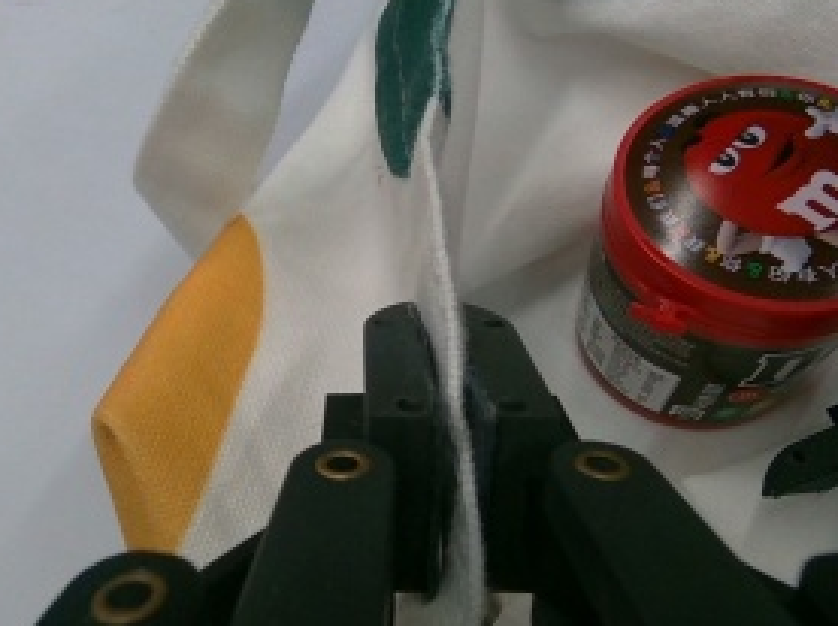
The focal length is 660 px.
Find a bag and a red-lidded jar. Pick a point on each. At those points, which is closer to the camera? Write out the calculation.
Bag: pixel (497, 37), depth ~ 19.7 cm
Red-lidded jar: pixel (772, 204), depth ~ 13.3 cm
Compare the depths: 13.3 < 19.7
Closer: red-lidded jar
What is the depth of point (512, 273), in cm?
21.6
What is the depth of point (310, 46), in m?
0.29
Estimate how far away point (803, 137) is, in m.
0.14
